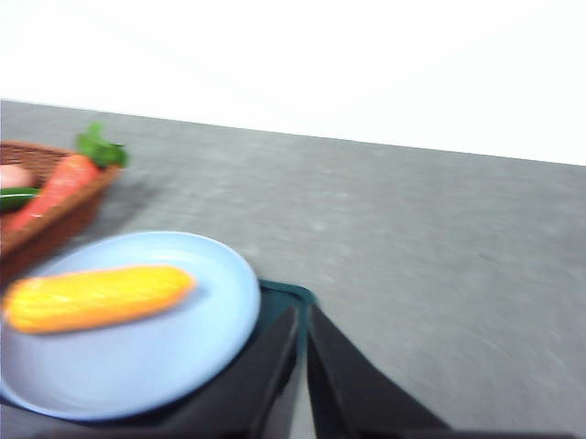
Now find how far the corn at (97, 297) is from the plate at (174, 367). -> Looks like 80 millimeters.
distance from camera to the corn at (97, 297)? -> About 316 millimeters.
farther from camera: the plate at (174, 367) or point (54, 187)? -> That would be point (54, 187).
Does point (569, 56) lie farther from the camera than point (19, 129)? Write 1 for yes and 0 for no. -> 0
does point (381, 385) exceed 200 millimeters in distance from the camera
Write 1 for yes and 0 for no. -> 0
From the camera, how far is point (296, 426)? -> Depth: 280 millimeters.
